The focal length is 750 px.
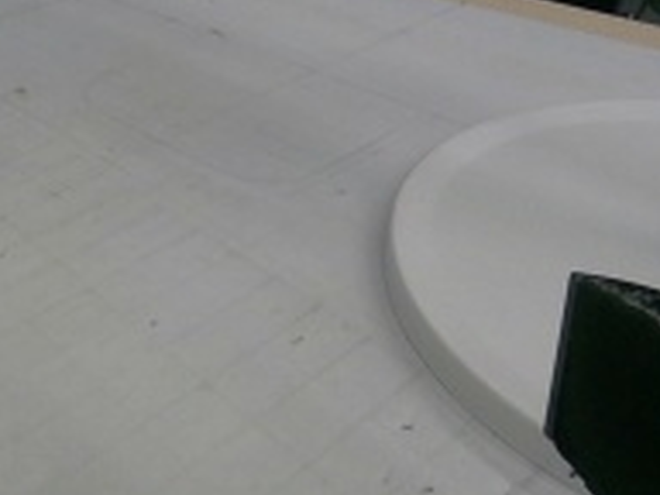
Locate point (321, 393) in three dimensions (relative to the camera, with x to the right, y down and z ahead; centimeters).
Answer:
(-0.3, 4.0, 20.9)

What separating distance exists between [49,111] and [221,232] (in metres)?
0.132

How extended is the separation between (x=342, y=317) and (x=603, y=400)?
0.139 m

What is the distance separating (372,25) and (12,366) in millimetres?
302

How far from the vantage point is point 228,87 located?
1.206ft

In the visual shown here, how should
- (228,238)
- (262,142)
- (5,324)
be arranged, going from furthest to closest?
(262,142)
(228,238)
(5,324)

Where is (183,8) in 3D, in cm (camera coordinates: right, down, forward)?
(-9.0, -14.7, 45.7)

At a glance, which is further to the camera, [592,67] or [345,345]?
[592,67]

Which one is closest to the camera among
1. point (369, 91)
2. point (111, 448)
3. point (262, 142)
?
point (111, 448)

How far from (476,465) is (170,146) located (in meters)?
0.189

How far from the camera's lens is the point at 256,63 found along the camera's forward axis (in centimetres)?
39.1

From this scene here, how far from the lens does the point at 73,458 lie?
0.602ft

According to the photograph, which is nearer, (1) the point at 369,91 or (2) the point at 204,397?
(2) the point at 204,397

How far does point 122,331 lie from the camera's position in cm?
22.3

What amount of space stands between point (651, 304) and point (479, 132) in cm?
22.1

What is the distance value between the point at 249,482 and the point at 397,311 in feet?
0.252

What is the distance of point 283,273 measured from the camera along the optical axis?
0.826ft

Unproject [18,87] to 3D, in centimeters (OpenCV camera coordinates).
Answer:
(-15.8, -8.3, 36.3)

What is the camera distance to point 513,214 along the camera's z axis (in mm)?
265

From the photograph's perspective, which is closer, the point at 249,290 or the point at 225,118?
the point at 249,290

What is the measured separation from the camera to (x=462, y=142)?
303 millimetres

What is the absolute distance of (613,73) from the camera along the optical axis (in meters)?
0.388

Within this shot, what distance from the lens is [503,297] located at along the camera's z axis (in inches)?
9.01
